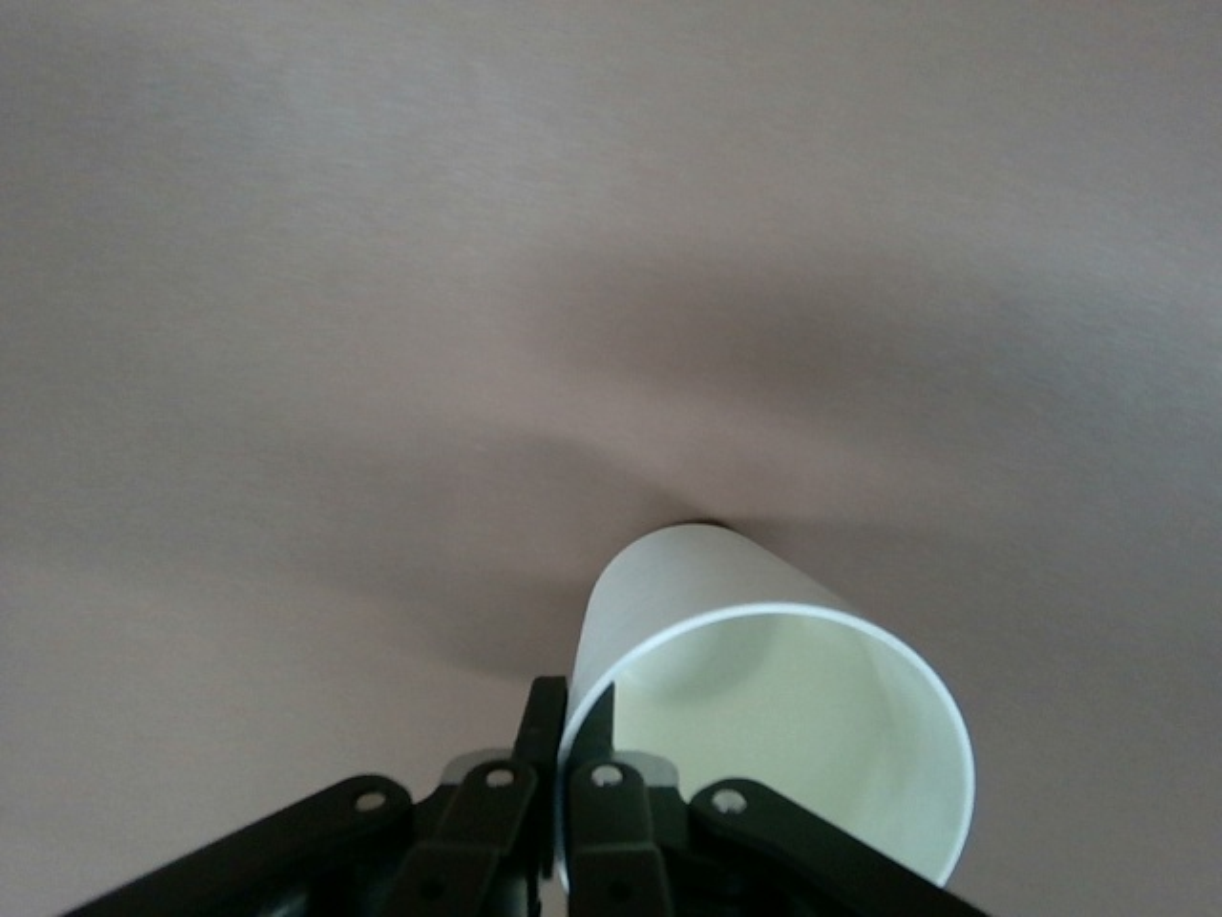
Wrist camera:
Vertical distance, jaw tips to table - 2 inches
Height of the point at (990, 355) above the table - 0 inches
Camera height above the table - 8 inches
